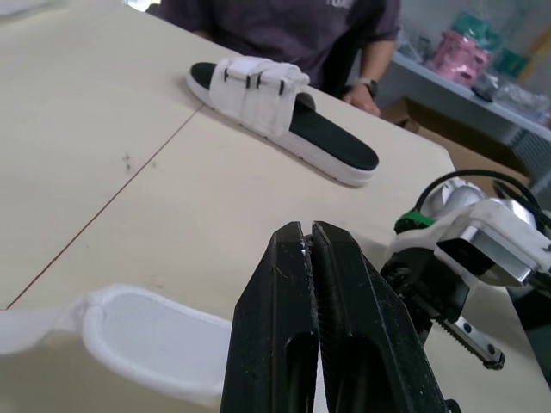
What's the grasp width for the white woven strap at (253,89)? I'd say 9.8 cm.
how far away is the white woven strap at (253,89) from the camera in this shot That's 37.8 cm.
